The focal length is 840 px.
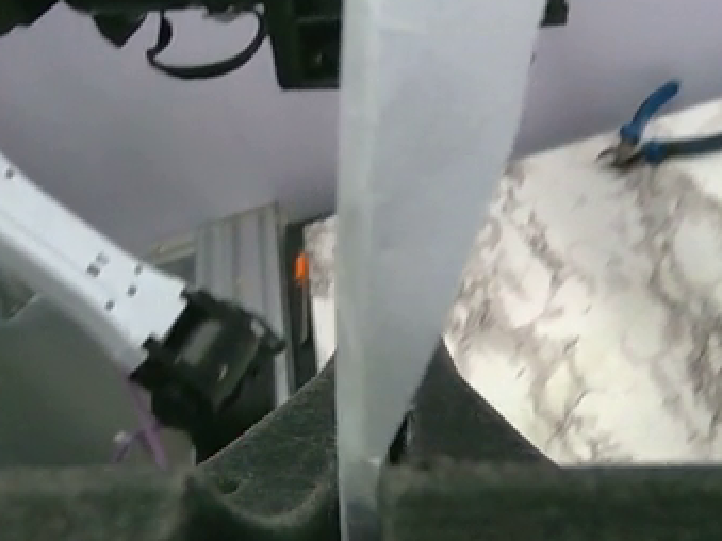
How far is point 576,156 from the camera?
845 millimetres

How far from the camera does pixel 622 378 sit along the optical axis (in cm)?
65.1

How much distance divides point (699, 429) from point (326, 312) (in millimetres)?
353

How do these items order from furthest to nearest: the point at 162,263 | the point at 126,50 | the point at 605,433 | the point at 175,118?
the point at 162,263, the point at 175,118, the point at 126,50, the point at 605,433

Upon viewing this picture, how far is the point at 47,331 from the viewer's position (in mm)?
898

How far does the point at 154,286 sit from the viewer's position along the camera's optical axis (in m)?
0.62

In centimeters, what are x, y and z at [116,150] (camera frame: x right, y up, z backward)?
(-24.7, 12.3, -86.5)

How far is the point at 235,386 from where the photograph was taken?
0.64 meters

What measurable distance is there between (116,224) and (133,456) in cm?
28.7

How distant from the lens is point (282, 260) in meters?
0.87

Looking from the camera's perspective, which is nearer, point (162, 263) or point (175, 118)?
point (175, 118)

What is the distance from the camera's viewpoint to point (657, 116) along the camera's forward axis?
85.5 cm

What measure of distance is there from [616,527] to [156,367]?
0.60m

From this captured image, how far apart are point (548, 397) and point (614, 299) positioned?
11.2 cm

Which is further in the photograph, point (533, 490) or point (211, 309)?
point (211, 309)

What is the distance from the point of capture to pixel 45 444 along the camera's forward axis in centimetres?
78.7

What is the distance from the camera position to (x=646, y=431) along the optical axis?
2.016 feet

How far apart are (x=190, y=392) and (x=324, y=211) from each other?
370 mm

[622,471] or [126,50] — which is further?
[126,50]

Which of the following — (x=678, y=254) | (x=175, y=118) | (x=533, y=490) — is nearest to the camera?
(x=533, y=490)

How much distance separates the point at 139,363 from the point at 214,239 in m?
0.33

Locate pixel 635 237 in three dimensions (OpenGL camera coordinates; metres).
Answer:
(0.252, 0.030, -0.747)

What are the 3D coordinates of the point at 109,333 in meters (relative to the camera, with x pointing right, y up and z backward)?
(-0.175, -0.043, -0.607)
